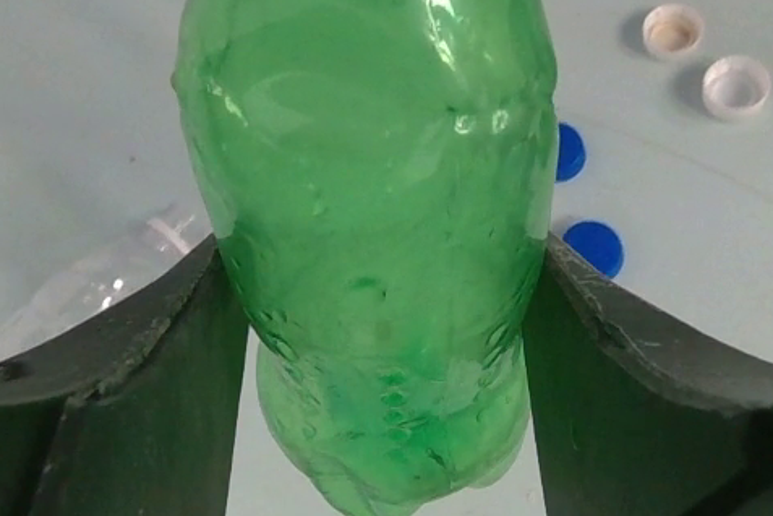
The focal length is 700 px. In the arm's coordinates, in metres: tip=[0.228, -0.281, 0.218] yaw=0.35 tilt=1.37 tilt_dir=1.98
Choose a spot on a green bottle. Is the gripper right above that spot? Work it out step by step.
Green bottle: pixel (367, 65)
Where the gripper would land: (392, 240)
Offset right in the image ~ 0.019 m (measured in the arm's xy plane; from this camera angle, the point appears left of the landing spot)
Offset up in the image ~ -0.005 m (measured in the arm's xy plane; from this camera angle, the point appears above the landing spot)
Image right, in the arm's axes = (cos(yaw), sin(yaw)) = (cos(0.35), sin(0.35)) = (0.939, 0.343)
Image up, in the arm's axes = (-sin(yaw), cos(yaw)) = (-0.343, 0.939)
Move = offset right * image right + offset up * image up = 0.019 * (0.939, 0.343) + (-0.005) * (-0.343, 0.939) = (0.020, 0.002) m
Goal = tip + move = (0.228, -0.281) + (0.020, 0.002) = (0.248, -0.279) m
Length of the move = sqrt(0.020**2 + 0.002**2) = 0.02010 m
Lined up (within 0.02 m)? 0.02010 >= 0.02, so no
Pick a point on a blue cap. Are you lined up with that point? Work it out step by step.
Blue cap: pixel (572, 146)
Where the gripper would land: (392, 240)
Offset right in the image ~ 0.039 m
Offset up in the image ~ 0.118 m
Image right, in the arm's axes = (cos(yaw), sin(yaw)) = (cos(0.35), sin(0.35)) = (0.939, 0.343)
Image up, in the arm's axes = (-sin(yaw), cos(yaw)) = (-0.343, 0.939)
Move = offset right * image right + offset up * image up = 0.039 * (0.939, 0.343) + 0.118 * (-0.343, 0.939) = (-0.004, 0.124) m
Goal = tip + move = (0.228, -0.281) + (-0.004, 0.124) = (0.224, -0.157) m
Length of the move = sqrt((-0.004)**2 + 0.124**2) = 0.124 m
Lined up (within 0.02 m)? 0.124 >= 0.02, so no
